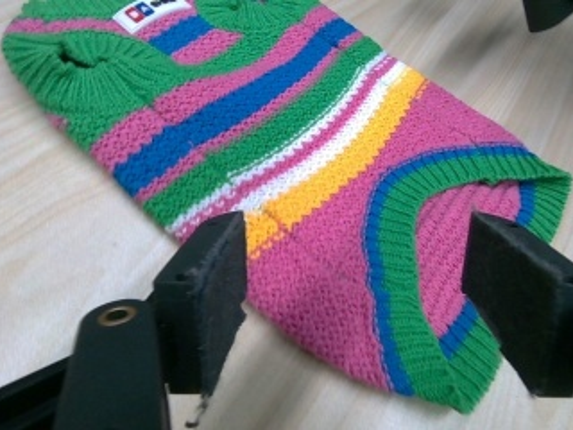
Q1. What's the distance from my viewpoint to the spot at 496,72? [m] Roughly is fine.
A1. 0.25 metres

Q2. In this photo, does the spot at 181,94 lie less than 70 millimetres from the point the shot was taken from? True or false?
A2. false

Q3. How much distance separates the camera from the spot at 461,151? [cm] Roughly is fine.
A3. 19 centimetres

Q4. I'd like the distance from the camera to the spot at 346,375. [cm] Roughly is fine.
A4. 14 centimetres

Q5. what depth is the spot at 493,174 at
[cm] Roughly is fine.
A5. 19 centimetres

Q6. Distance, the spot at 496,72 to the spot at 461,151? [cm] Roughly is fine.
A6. 10 centimetres

